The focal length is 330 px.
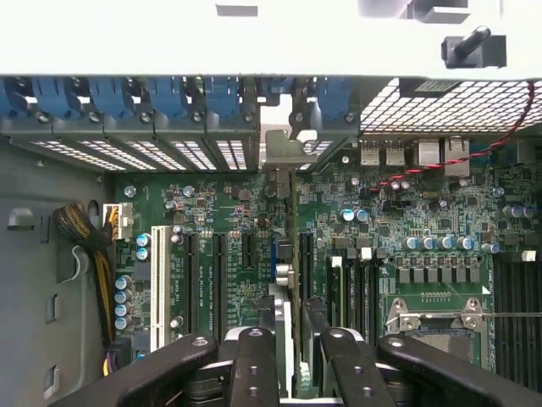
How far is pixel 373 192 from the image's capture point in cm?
22.8

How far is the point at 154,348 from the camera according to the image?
0.220m

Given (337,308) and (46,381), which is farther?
(337,308)

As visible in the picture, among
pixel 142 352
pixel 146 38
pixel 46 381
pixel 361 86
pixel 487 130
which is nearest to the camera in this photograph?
pixel 146 38

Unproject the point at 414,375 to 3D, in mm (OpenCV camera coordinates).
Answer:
(41, 47, 93)

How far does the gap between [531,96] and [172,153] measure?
0.531 feet

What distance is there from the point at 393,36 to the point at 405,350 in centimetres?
9.1

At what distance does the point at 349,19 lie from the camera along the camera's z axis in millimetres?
94

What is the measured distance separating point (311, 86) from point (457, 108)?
3.47 inches

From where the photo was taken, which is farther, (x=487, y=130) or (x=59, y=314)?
(x=487, y=130)

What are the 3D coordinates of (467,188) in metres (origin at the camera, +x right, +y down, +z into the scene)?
(0.148, -0.014, 0.248)

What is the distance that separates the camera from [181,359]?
0.091m

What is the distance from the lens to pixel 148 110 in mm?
132

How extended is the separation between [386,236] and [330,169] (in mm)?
64

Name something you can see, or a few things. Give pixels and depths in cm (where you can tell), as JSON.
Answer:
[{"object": "gpu", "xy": [286, 339]}, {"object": "motherboard", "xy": [211, 212], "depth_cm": 24.0}]

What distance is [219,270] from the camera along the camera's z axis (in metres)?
0.238

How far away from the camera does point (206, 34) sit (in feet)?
0.302

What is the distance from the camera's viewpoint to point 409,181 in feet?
0.803
